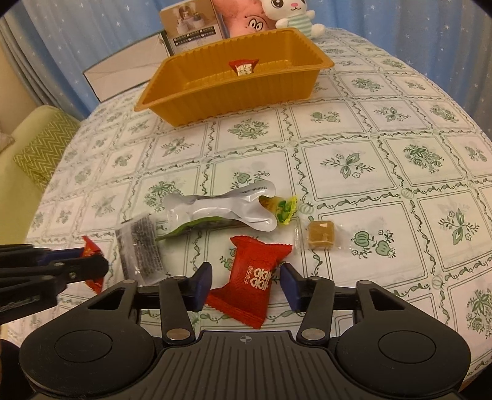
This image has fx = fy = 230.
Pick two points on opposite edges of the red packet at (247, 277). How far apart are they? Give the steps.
Real span: about 6.0 cm
Edge pixels: (232, 317), (262, 242)
Apparent span = sqrt((262 - 232)^2 + (317 - 242)^2) = 81 px
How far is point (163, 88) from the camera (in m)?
0.34
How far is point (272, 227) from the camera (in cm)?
18.0
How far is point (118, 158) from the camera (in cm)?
32.6
